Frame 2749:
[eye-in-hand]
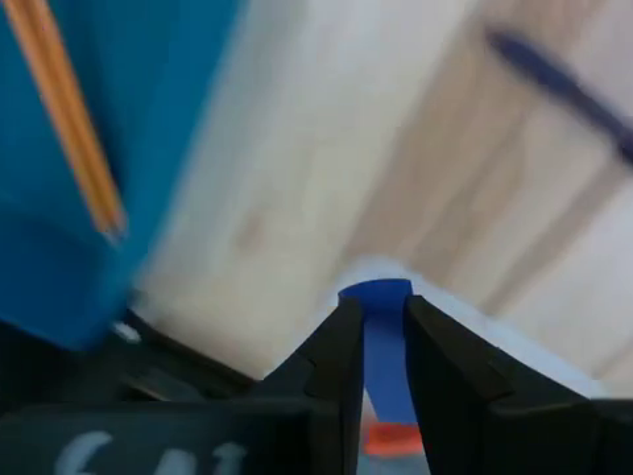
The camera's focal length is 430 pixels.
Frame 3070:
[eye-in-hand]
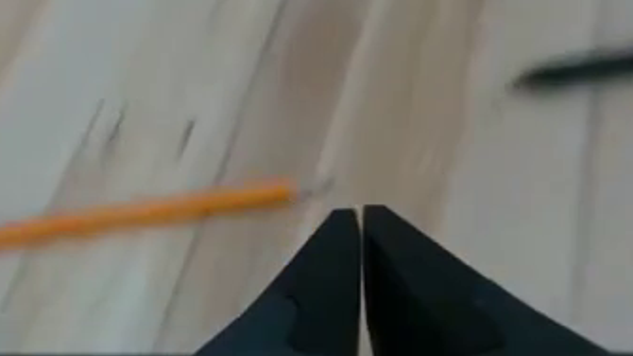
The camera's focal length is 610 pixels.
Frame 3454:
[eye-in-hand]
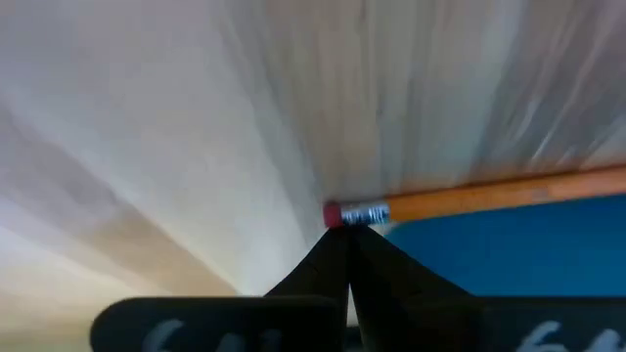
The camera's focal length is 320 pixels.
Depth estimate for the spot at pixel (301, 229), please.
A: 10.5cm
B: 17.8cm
A
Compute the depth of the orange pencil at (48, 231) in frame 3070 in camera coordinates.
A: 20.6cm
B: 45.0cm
A
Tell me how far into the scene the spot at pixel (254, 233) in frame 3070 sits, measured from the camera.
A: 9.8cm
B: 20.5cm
B
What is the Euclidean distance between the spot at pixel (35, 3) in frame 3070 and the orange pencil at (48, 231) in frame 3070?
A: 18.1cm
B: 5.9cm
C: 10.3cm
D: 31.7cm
C
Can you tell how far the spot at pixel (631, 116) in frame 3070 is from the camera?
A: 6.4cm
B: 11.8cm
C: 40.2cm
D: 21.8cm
D
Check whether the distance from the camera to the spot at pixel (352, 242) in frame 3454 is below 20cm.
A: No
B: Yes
B
